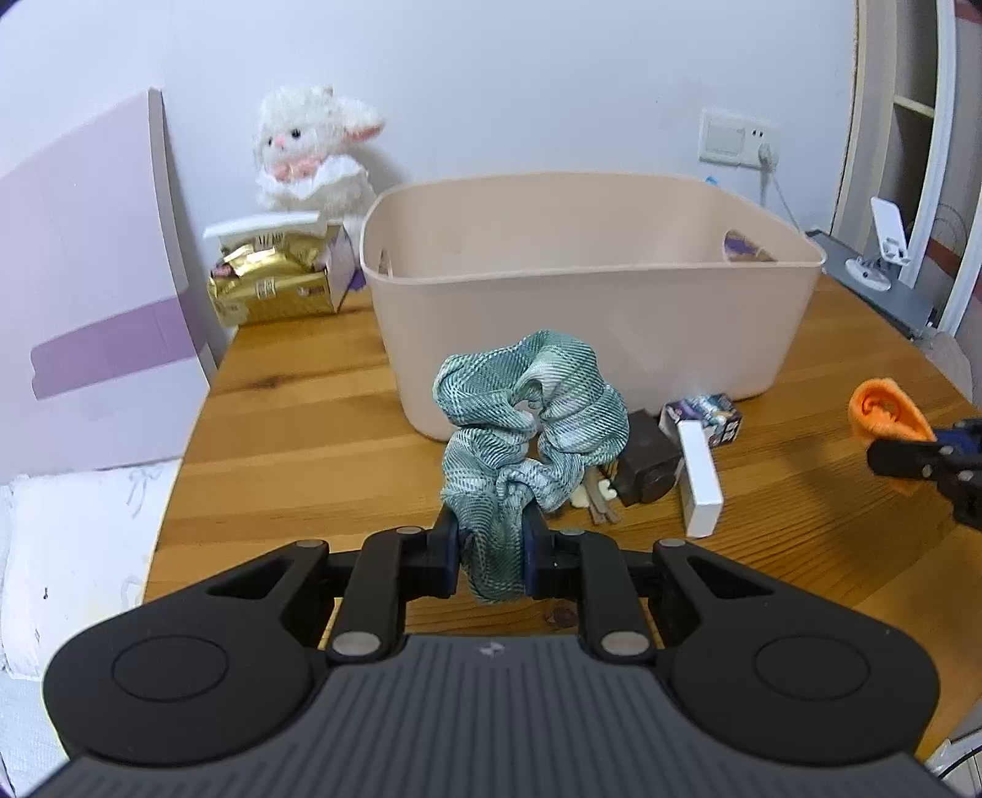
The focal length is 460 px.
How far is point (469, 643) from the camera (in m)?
0.061
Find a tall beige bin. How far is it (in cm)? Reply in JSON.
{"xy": [687, 286], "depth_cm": 21.9}
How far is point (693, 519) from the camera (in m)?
0.222
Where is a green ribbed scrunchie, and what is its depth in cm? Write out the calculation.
Pixel: (550, 372)
Endpoints: (443, 488), (627, 435)
Size in pixels = sqrt((627 - 443)^2 + (488 - 435)^2) = 191 px
True size: about 6.3 cm
Depth = focal length * true size / size in pixels = 460 * 6.3 / 191 = 15.2 cm
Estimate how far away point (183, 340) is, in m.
0.533
